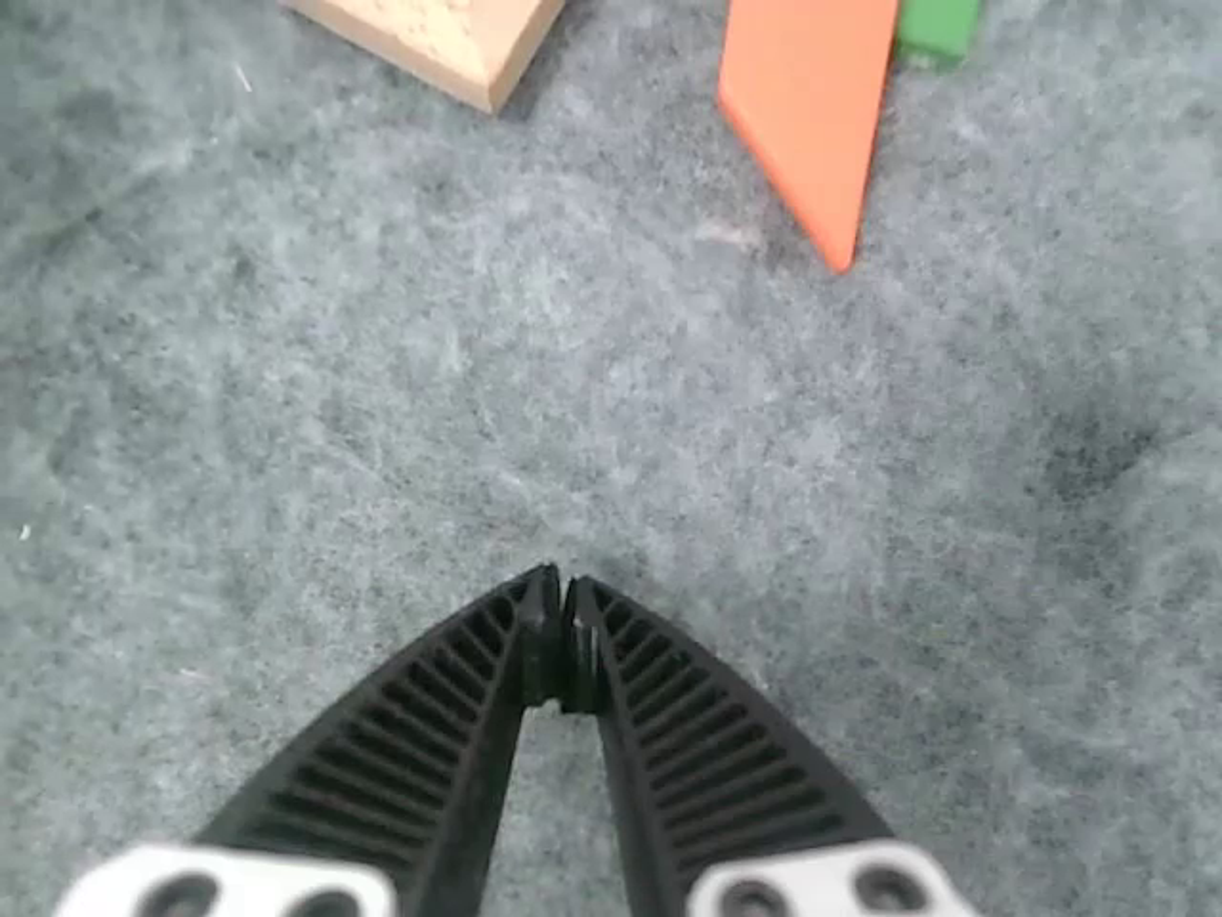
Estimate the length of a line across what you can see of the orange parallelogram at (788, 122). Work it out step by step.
Actual span ≈ 2.8 cm
Endpoints: (722, 111), (873, 137)
Span in the image = √((873 - 722)² + (137 - 111)²) = 153 px
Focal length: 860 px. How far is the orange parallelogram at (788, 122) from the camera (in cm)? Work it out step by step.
Distance = focal length · actual span / span in the image = 860 · 2.8 / 153 = 15.7 cm
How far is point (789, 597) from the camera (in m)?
0.159
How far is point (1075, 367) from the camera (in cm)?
16.5
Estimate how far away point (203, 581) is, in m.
0.154
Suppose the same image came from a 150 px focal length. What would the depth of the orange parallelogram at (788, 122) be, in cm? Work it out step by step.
Distance = focal length · actual span / span in the image = 150 · 2.8 / 153 = 2.7 cm
